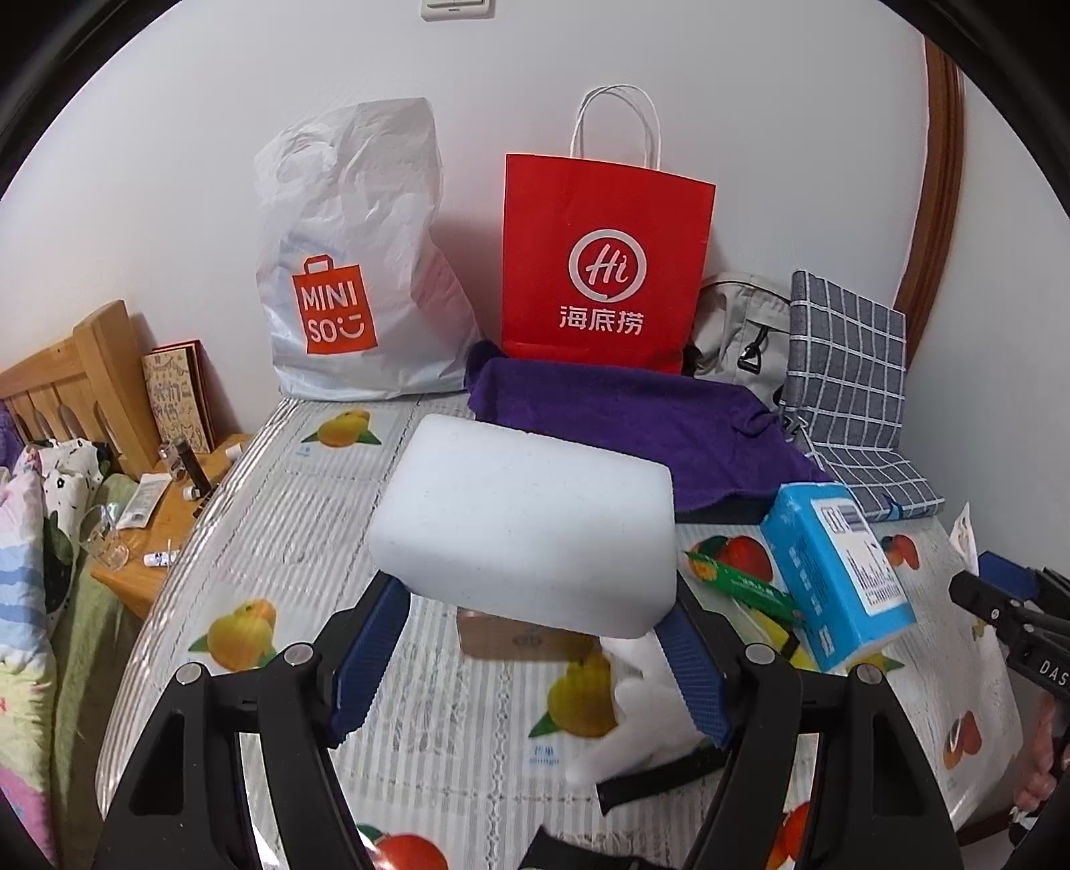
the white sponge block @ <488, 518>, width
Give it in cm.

Around 5.0 centimeters, I'd say.

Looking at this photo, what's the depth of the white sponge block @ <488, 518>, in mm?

Estimated at 97 millimeters.

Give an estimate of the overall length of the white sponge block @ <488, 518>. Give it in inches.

I'd say 3.0 inches.

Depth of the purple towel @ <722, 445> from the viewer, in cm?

The purple towel @ <722, 445> sits about 42.3 centimeters away.

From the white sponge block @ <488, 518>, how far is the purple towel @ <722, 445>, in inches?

The distance is about 15.7 inches.

